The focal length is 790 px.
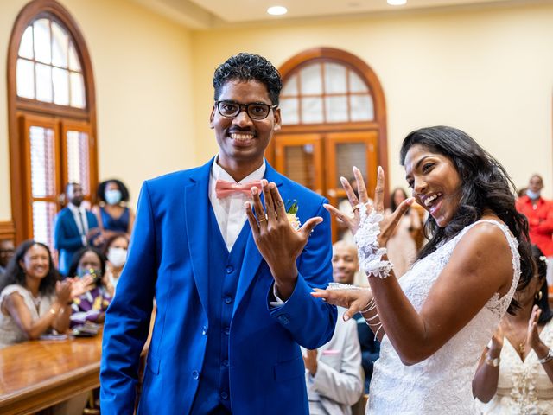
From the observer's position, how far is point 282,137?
10.9 metres

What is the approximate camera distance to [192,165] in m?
11.1

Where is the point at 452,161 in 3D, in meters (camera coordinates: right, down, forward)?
(0.46, -0.12, 2.07)

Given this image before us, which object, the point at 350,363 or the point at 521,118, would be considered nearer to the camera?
the point at 350,363

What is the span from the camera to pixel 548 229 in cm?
844

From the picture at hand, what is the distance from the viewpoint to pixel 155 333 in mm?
2004

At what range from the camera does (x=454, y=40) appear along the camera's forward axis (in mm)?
10484

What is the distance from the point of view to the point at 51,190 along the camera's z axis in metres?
7.72

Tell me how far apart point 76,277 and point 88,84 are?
3.63 metres

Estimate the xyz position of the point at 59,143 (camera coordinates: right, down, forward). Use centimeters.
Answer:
(-219, -65, 794)

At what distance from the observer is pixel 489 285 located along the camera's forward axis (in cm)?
191

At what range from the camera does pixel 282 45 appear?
35.5 ft

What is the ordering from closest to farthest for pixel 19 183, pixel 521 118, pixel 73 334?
pixel 73 334
pixel 19 183
pixel 521 118

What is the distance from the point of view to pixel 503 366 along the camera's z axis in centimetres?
321

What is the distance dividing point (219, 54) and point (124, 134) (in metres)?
2.37

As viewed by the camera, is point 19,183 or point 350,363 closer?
point 350,363

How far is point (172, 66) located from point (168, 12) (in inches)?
31.2

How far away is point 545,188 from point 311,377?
24.3 feet

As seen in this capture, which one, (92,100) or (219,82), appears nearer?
(219,82)

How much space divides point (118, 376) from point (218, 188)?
538 millimetres

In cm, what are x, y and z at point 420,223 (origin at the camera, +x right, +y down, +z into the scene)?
(169, 19, 927)

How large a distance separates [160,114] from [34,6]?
2885mm

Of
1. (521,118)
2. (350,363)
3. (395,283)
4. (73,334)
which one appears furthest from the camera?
(521,118)
